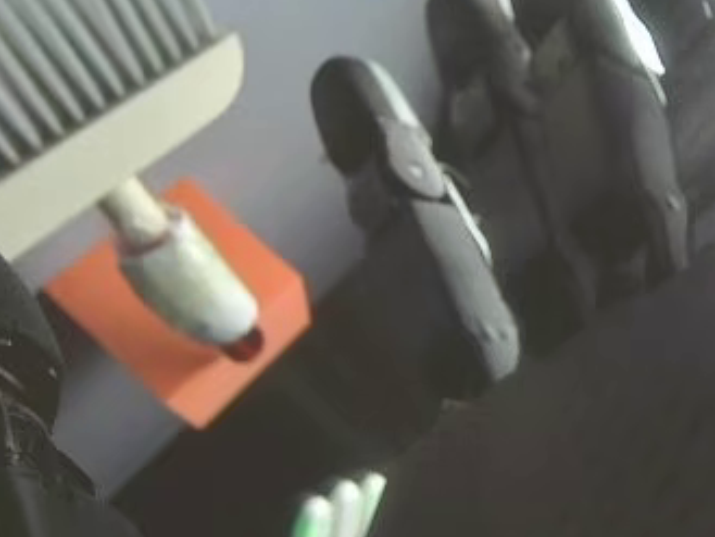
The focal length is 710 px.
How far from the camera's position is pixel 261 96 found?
486 mm

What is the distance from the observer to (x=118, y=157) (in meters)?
0.343

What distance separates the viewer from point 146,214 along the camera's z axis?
1.203 feet

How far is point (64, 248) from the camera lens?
0.458m

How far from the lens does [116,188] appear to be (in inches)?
13.92

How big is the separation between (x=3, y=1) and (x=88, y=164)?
71mm

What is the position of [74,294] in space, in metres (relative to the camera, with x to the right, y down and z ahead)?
(-0.157, 0.014, 0.468)

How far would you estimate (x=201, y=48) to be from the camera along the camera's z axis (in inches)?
13.70

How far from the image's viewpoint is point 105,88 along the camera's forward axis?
1.083 feet

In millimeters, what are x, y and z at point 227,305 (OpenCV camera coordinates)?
(-65, 19, 406)

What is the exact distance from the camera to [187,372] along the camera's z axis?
46.0 centimetres

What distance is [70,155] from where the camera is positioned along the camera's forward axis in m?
0.328

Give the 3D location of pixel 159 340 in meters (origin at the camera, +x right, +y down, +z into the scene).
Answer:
(-0.110, 0.041, 0.460)
